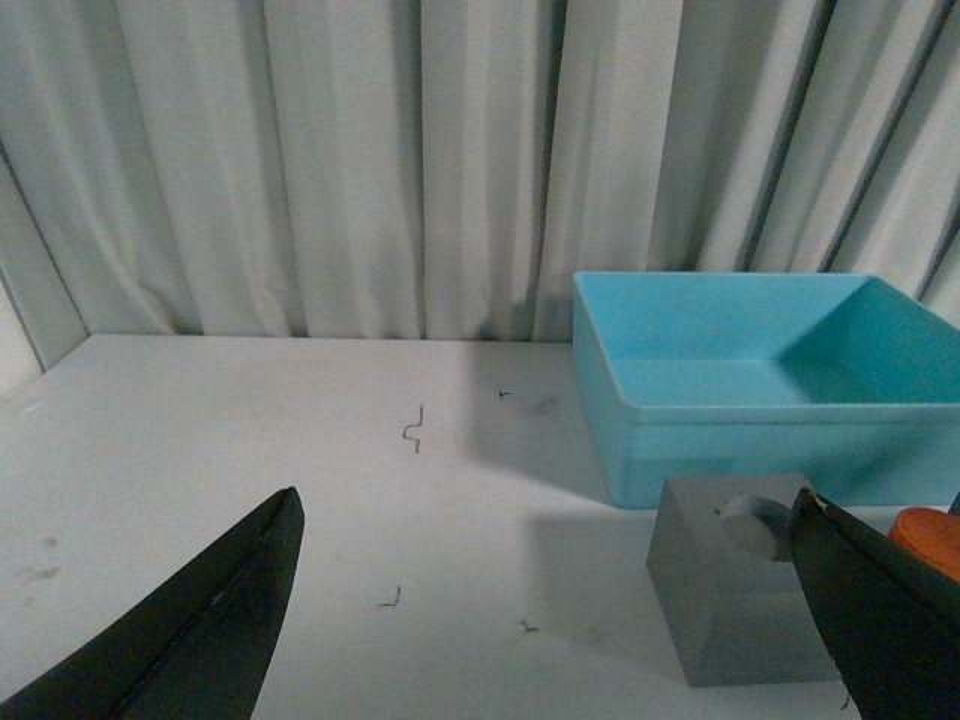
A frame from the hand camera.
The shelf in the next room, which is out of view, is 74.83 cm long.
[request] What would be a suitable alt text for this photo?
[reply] A blue open-topped bin and a grey block sit on a white table, seen between two dark gripper fingers.
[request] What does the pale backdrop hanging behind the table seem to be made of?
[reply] It seems to be made of fabric.
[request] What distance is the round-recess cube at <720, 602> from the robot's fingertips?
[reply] roughly 24.7 cm
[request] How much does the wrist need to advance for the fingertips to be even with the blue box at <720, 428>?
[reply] 25.8 cm or so.
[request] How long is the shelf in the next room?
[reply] 74.83 cm
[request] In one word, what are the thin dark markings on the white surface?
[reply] Squiggles
